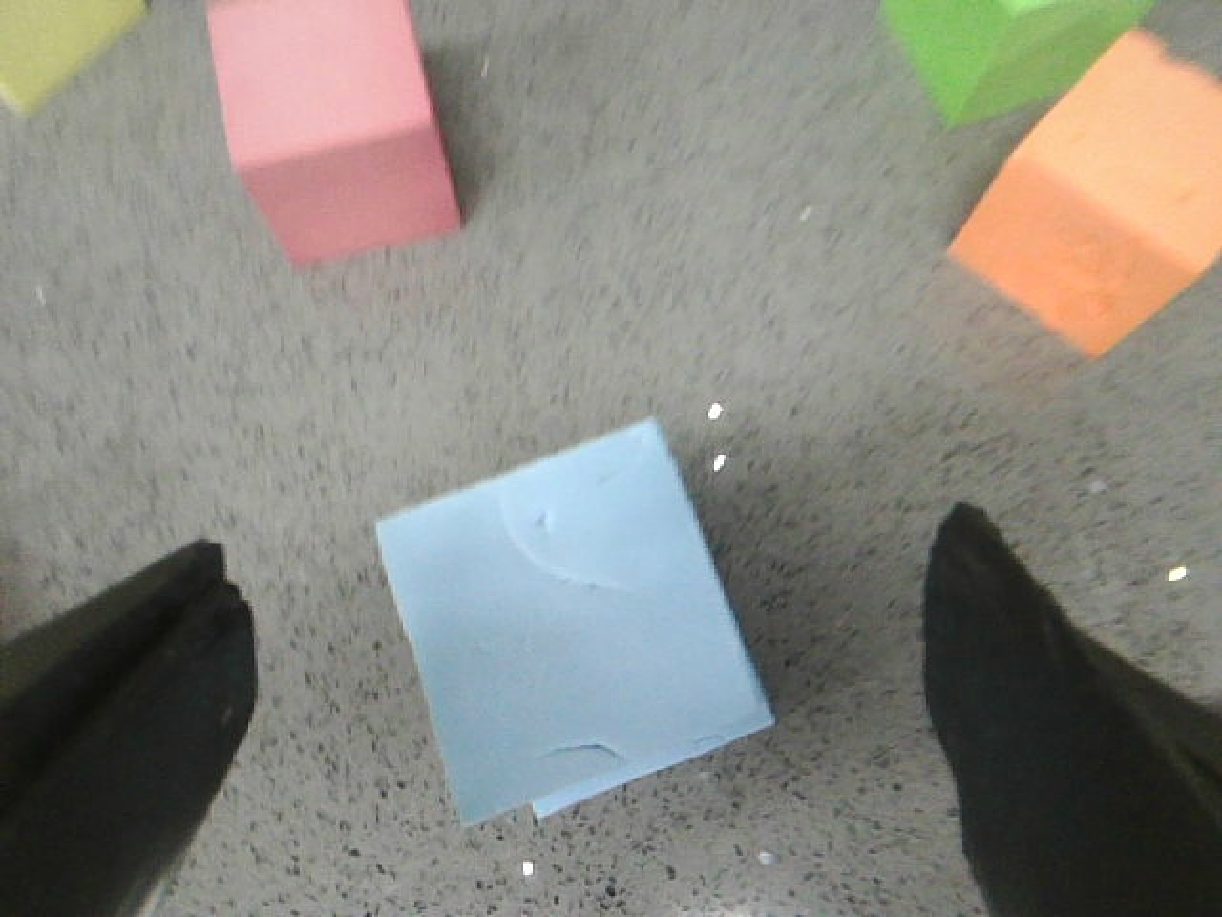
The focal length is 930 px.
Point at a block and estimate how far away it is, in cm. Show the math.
Location: (583, 660)
Edges: (422, 683), (715, 572)
Apparent span = sqrt((715 - 422)^2 + (683 - 572)^2) = 313 px
Actual span ≈ 5.8 cm
Distance from the camera = focal length * actual span / apparent span = 930 * 5.8 / 313 = 17.2 cm
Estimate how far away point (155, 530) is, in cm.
30.1
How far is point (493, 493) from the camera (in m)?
0.184
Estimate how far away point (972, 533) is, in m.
0.095
